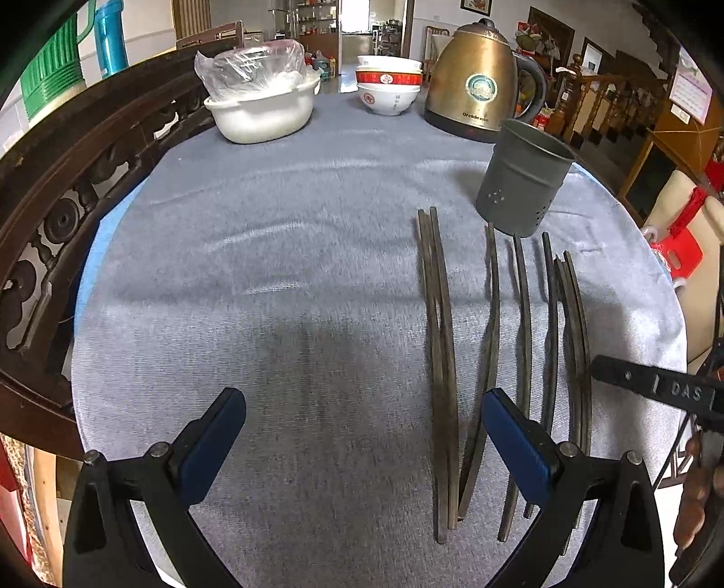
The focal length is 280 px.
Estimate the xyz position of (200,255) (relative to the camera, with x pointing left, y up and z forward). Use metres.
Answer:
(0.143, 0.049, 0.215)

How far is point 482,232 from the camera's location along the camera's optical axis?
0.24 meters

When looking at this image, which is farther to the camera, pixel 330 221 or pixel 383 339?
pixel 330 221

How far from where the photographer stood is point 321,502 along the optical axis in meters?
0.12

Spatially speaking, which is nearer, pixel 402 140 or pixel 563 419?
pixel 563 419

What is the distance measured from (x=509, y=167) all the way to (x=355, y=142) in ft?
0.74

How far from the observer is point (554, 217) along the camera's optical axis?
27.3 centimetres

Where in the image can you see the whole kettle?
[475, 77]

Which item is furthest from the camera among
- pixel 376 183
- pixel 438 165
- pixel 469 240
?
pixel 438 165

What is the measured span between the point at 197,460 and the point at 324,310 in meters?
0.14

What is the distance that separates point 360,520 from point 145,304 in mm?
228

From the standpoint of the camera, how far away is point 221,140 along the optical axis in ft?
1.16

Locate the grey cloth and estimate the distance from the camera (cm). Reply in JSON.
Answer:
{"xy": [271, 271], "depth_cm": 20.6}

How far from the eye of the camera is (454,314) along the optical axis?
191 millimetres

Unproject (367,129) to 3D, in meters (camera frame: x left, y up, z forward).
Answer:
(-0.009, 0.283, 0.368)

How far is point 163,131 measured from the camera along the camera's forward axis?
0.35 meters

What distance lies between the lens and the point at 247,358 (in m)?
0.17

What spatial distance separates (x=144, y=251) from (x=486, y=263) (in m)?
0.33

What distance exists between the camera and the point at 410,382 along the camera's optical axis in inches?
6.49
